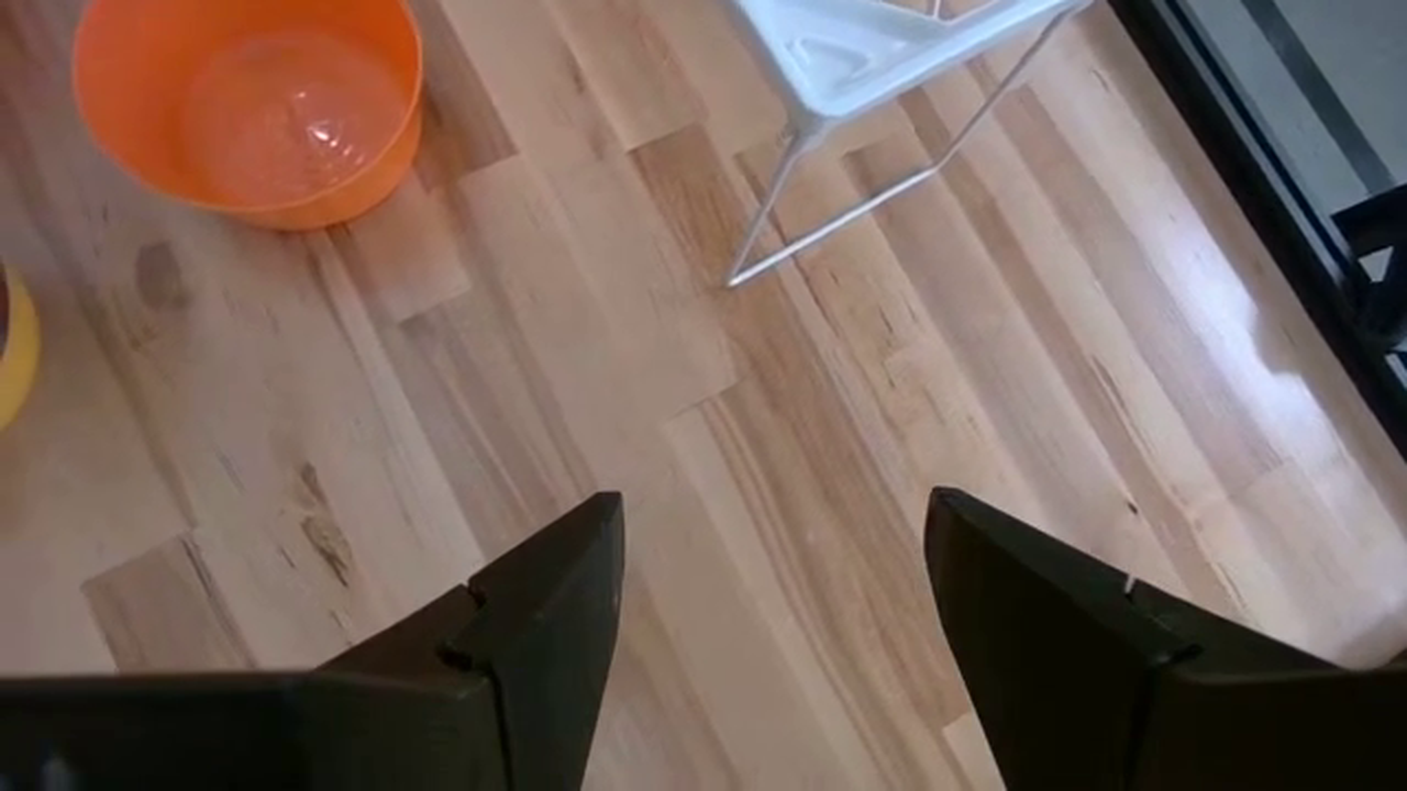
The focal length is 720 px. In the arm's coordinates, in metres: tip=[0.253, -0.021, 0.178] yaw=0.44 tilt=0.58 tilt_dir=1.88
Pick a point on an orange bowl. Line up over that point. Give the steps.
Orange bowl: at (247, 95)
Spot straight below the gripper: (706, 540)
Offset right in the picture ~ -0.198 m
Offset up in the picture ~ 0.186 m
Picture right, in the arm's axes = (cos(yaw), sin(yaw)) = (cos(0.44), sin(0.44)) = (0.905, 0.426)
Picture up, in the arm's axes = (-sin(yaw), cos(yaw)) = (-0.426, 0.905)
Move = offset right * picture right + offset up * picture up = -0.198 * (0.905, 0.426) + 0.186 * (-0.426, 0.905) = (-0.258, 0.084) m
Target = tip + move = (0.253, -0.021) + (-0.258, 0.084) = (-0.005, 0.063) m
Length of the move = sqrt((-0.258)**2 + 0.084**2) = 0.271 m
Already lined up (within 0.02 m)? 0.271 >= 0.02, so no
